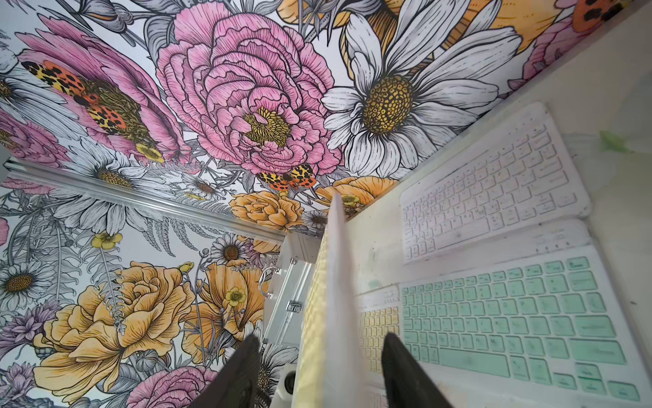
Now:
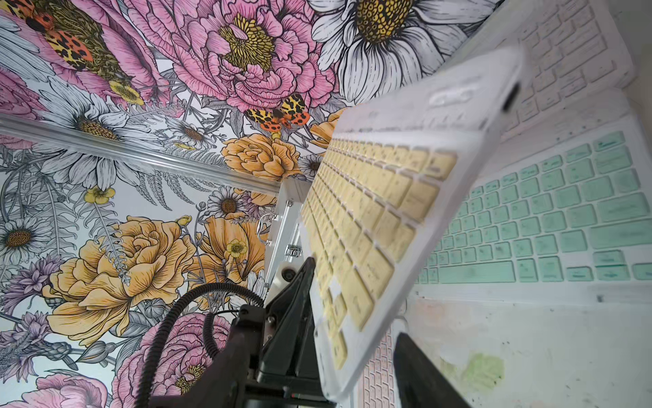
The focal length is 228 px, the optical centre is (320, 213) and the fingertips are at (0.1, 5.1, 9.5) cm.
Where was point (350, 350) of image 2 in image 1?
out of view
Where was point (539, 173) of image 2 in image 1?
[524, 277]
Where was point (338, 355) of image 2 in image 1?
out of view
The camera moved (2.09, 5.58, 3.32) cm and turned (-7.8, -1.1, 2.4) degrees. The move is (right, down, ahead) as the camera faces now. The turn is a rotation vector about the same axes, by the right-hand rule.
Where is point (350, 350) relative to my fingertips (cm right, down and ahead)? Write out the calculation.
Match in image 1: out of view, so can't triangulate
Estimated depth ~ 9.2 cm
Right of the camera ~ 1.2 cm
Down from the camera ~ 5.1 cm
From the fingertips = (right, down, depth) - fingertips = (1.2, 5.1, 9.2) - (0.1, 5.1, 9.5) = (1.1, 0.0, -0.3) cm
Would closing now pinch that exact spot? yes
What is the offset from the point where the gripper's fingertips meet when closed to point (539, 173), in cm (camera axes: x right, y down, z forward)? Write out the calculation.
Match in image 1: (524, 277)
Lens distortion: small, but non-square pixels can throw off triangulation
Estimated depth ~ 21.5 cm
Right of the camera ~ 20.7 cm
Down from the camera ~ -3.5 cm
From the fingertips = (right, down, depth) - fingertips = (20.7, -3.5, 21.5) - (0.1, 5.1, 9.5) = (20.6, -8.6, 12.0) cm
Would closing now pinch that exact spot? no
